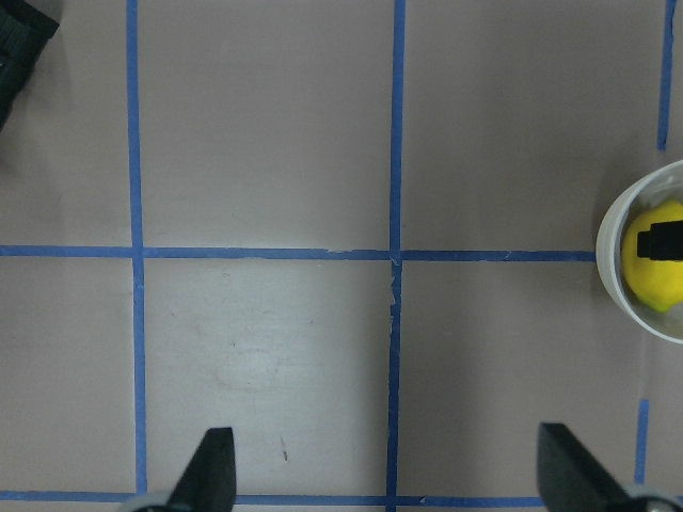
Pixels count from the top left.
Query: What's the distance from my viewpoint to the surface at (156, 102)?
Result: I'd estimate 45.0 cm.
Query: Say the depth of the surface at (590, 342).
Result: Roughly 46.9 cm from the viewpoint.
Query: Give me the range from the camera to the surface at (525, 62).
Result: That's 44.8 cm.
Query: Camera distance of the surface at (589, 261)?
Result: 46.3 cm or so.
